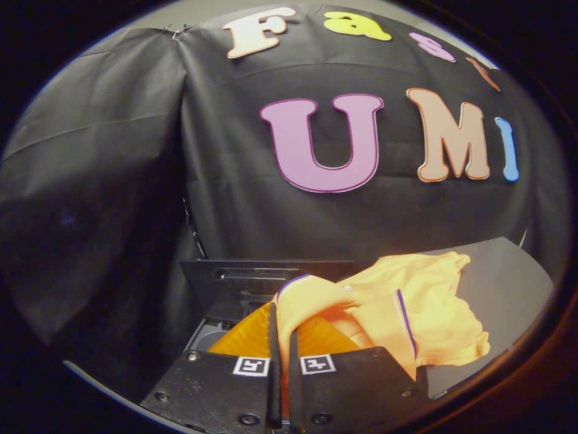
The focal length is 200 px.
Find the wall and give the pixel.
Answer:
(94, 199)

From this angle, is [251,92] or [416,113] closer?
[416,113]

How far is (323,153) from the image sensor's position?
1.613ft

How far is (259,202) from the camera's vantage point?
22.81 inches

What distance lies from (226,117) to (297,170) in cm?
27.7

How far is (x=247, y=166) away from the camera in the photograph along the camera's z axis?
1.805 ft

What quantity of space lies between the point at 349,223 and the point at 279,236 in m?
0.22

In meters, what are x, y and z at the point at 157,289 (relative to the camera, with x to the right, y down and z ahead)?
(-0.329, 0.204, 0.381)

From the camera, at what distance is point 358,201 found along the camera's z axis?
518 mm

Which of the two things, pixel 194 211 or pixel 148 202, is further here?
pixel 194 211

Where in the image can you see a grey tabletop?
[504, 283]

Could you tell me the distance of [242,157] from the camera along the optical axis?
1.774ft

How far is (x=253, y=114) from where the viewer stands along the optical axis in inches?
18.72

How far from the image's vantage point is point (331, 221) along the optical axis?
558 millimetres

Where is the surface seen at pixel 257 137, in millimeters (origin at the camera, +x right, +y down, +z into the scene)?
(-86, -259, 511)

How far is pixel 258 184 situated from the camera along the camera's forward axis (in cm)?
56.5

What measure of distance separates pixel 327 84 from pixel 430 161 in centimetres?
35.7

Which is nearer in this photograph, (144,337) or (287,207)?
(144,337)

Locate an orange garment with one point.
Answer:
(413,307)

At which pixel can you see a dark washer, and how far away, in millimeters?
[257, 283], 347 millimeters

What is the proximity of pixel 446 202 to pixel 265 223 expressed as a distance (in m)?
0.56
